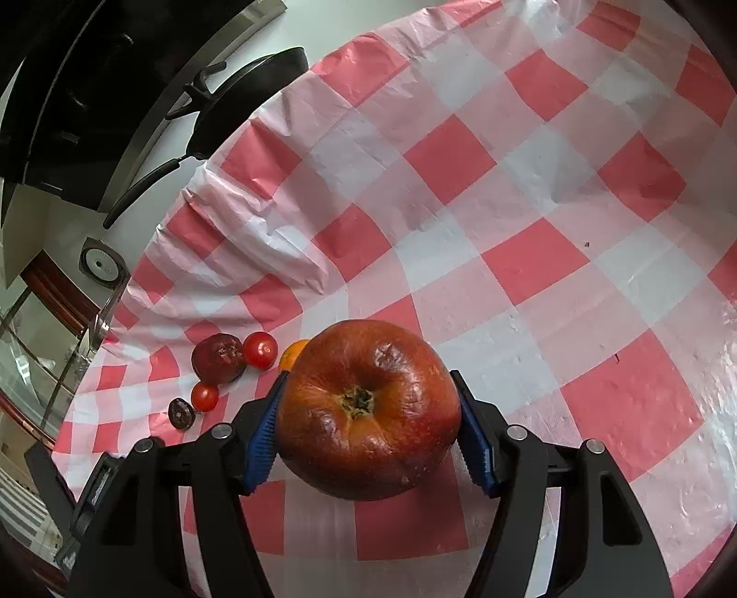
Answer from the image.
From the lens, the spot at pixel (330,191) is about 21.6 centimetres away.
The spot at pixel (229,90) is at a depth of 29.4 centimetres.
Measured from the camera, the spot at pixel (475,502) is 9.1 centimetres away.
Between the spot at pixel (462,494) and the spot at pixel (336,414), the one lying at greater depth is the spot at pixel (462,494).
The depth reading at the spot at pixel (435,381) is 8.2 centimetres.
